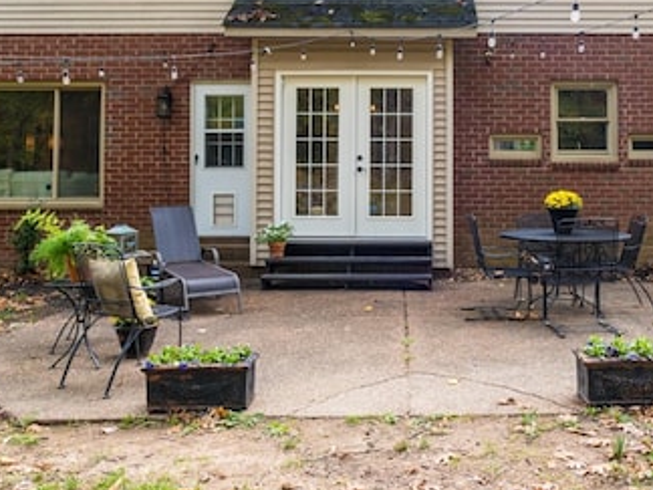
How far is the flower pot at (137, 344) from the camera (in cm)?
572.7
